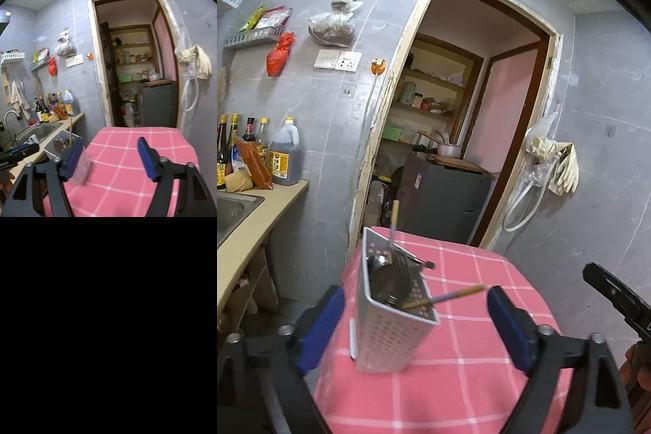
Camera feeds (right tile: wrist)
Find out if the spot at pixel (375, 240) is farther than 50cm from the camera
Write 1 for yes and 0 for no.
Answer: 0
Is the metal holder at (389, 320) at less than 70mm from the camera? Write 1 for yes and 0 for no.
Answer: 0
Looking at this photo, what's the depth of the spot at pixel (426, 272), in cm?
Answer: Close to 46.6cm.
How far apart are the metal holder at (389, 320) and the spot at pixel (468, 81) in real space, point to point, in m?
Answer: Around 2.274m, point to point.
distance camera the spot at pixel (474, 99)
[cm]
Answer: Estimated at 183.0cm.
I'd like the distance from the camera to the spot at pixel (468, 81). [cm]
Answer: Roughly 179.8cm.
